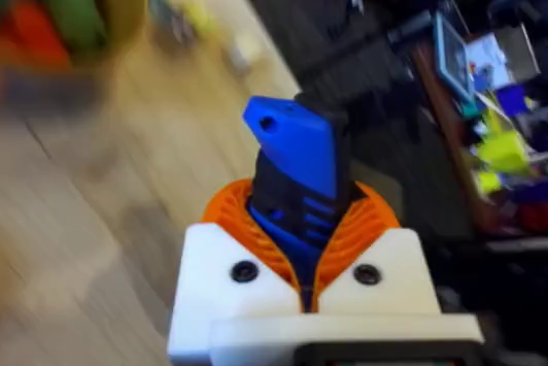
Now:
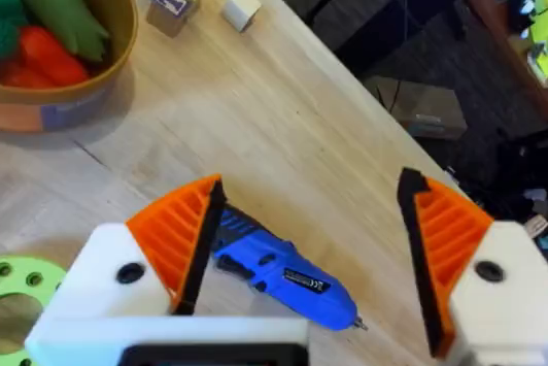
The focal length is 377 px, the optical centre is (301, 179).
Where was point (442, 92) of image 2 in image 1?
[388, 180]
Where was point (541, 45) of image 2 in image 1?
[485, 164]
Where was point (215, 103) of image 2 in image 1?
[192, 130]
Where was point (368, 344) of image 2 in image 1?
out of view
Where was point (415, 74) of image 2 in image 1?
[370, 159]
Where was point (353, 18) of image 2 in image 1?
[327, 93]
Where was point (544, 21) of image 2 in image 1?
[491, 144]
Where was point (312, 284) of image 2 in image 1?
hidden
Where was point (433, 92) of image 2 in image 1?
[383, 179]
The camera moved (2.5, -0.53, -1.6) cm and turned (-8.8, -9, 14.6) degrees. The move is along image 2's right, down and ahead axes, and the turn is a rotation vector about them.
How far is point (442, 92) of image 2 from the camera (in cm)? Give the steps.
Match in image 1: (388, 180)
Lens distortion: small
With the camera's turn undone = (388, 180) rotated by (8.8, 9, -14.6) degrees = (444, 89)
Shift in y = 89 - 92 = -3 px, too small to triangulate
Depth ≈ 202.3 cm
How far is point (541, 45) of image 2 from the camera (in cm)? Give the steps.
Match in image 1: (485, 164)
Lens distortion: small
With the camera's turn undone = (485, 164) rotated by (8.8, 9, -14.6) degrees = (552, 41)
Shift in x = 552 - 541 = 11 px
Pixels from centre = 552 - 301 = 251 px
Depth = (focal length × move right - pixels from centre × move ahead) / shift = (377 × 2.5 - 251 × (-1.6)) / 11 = (942.5 - (-401.6)) / 11 = 1344.1 / 11 = 122.2 cm
